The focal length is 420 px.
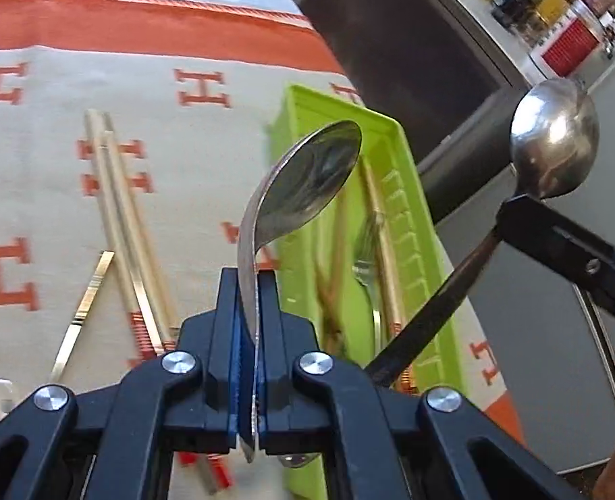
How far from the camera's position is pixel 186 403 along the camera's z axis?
7.7 centimetres

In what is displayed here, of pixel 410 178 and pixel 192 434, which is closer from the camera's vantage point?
pixel 192 434

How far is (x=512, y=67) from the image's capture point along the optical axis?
548 millimetres

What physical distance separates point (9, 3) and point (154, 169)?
22.8cm

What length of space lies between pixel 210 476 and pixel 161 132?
9.37 inches

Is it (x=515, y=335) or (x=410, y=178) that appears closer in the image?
(x=410, y=178)

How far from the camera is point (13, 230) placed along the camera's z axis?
0.198m

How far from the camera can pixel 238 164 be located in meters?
0.310

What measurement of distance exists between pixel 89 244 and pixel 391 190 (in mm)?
247

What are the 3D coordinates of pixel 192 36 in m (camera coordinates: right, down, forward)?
(-0.109, -0.206, 0.352)

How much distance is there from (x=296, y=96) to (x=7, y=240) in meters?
0.242

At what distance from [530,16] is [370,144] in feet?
2.031

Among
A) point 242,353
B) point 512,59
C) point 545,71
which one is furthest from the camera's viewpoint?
point 545,71

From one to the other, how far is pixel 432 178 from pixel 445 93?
0.522 feet

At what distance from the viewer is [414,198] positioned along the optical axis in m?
0.334

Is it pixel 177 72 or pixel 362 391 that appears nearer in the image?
pixel 362 391

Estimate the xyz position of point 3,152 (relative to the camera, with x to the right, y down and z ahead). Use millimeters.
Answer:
(-196, -55, 210)

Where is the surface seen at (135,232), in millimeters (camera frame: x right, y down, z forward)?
(-105, -9, 238)

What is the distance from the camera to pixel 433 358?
0.283 meters

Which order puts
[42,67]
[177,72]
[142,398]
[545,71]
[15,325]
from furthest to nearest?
1. [545,71]
2. [177,72]
3. [42,67]
4. [15,325]
5. [142,398]

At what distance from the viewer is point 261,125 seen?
342mm

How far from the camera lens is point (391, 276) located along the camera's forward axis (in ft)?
1.057

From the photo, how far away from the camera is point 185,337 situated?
91mm
